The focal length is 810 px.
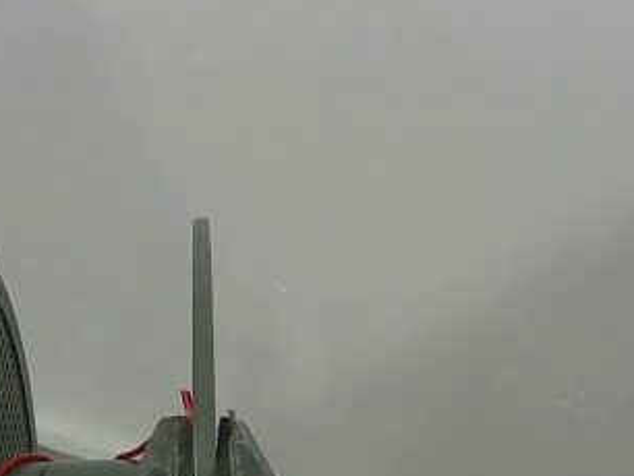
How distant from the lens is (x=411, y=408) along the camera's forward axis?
637 millimetres

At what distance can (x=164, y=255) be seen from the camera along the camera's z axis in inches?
23.83

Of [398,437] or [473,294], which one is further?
[398,437]

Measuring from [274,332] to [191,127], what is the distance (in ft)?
0.552

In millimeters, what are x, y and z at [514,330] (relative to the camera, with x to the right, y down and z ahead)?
(140, 68, 599)

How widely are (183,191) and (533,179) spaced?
236mm

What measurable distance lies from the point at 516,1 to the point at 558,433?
12.54 inches

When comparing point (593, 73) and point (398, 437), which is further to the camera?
point (398, 437)

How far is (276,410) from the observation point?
0.653 meters

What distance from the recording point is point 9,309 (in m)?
0.231

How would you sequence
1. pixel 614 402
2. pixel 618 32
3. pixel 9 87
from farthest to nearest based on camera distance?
pixel 614 402 > pixel 9 87 > pixel 618 32

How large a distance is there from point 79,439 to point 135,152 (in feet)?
0.885

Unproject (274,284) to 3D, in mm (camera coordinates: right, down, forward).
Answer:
(-32, 35, 605)

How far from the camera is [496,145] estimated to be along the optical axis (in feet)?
1.793

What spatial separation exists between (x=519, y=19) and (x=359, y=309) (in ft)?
0.723

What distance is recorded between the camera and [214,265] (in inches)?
23.82

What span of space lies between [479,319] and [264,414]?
19.0 centimetres

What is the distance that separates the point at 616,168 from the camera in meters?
0.545

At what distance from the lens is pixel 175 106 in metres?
0.558

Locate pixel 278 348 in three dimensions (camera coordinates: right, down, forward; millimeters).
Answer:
(-30, 87, 629)

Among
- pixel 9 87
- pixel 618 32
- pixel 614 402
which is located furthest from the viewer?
pixel 614 402

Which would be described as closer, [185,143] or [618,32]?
[618,32]

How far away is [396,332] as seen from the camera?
610mm
